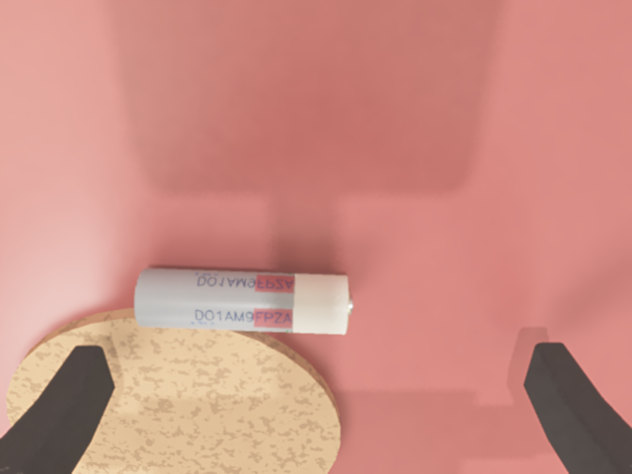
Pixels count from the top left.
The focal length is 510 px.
**Question:** Sighting down the gripper, is the coaster at column 192, row 400 within 0.03 metres of that line? (yes/no)
**Answer:** no

**Question:** Sighting down the gripper, is point column 136, row 76 within 0.03 metres of that line? (yes/no)
**Answer:** no

**Question:** Sighting down the gripper, is point column 348, row 421 within 0.05 metres of that line? (yes/no)
**Answer:** yes

**Question:** Sighting down the gripper, is point column 252, row 461 within 0.04 metres of that line? (yes/no)
**Answer:** no

**Question:** If the gripper were to line up with the battery at column 243, row 301, would it shift left or right? Reply in plain English.
**Answer:** In this image, the battery at column 243, row 301 sits on the gripper's left.

